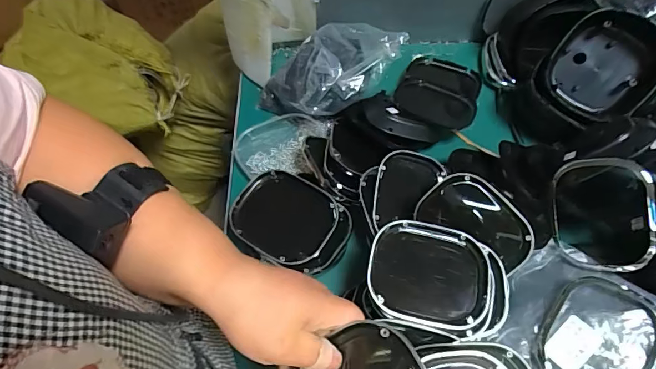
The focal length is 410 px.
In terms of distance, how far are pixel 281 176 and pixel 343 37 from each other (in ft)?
0.903

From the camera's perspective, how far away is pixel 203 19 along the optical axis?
1087 millimetres

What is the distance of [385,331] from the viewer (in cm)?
30.4

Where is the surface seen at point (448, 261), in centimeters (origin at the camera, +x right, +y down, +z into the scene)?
(14.8, 9.3, 50.2)

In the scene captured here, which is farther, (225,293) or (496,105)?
(496,105)

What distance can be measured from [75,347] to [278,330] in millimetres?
125

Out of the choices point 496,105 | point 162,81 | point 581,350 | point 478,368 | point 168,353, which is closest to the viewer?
point 168,353

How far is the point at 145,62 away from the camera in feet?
3.446

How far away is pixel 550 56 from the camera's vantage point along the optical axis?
60.2 centimetres

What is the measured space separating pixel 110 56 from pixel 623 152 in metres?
1.140

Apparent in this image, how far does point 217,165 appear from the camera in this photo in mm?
1298

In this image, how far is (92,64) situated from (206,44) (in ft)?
1.007

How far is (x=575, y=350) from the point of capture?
487 mm

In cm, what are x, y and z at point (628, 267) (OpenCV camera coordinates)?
(37.3, 10.2, 50.5)

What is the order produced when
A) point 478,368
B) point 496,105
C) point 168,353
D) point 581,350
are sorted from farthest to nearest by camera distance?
point 496,105 > point 581,350 > point 478,368 > point 168,353

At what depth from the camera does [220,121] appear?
1131 mm

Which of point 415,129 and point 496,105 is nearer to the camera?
point 415,129

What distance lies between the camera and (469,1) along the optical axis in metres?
0.758

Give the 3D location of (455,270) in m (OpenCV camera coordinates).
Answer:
(0.155, 0.104, 0.497)

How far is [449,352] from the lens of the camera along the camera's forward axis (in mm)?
431

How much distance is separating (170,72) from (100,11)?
13.37 inches

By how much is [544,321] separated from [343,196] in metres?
0.299

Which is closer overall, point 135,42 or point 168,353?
point 168,353
